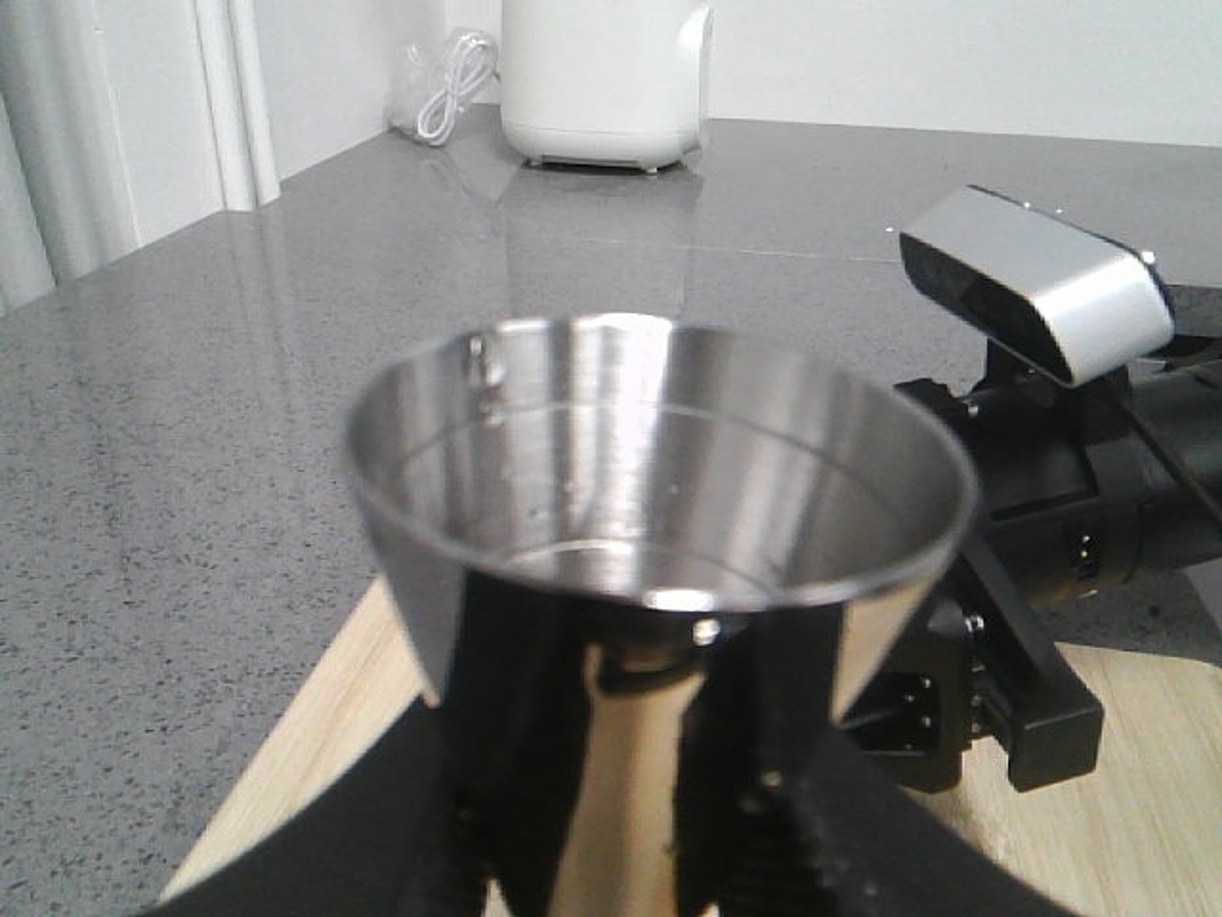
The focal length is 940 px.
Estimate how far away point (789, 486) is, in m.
0.093
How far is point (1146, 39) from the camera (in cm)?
112.8
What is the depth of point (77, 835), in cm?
25.0
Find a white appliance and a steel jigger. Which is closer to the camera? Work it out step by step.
White appliance: at (602, 75), depth ≈ 89.0 cm
Steel jigger: at (659, 518), depth ≈ 10.1 cm
Depths: 10.1 < 89.0
Closer to the camera: steel jigger
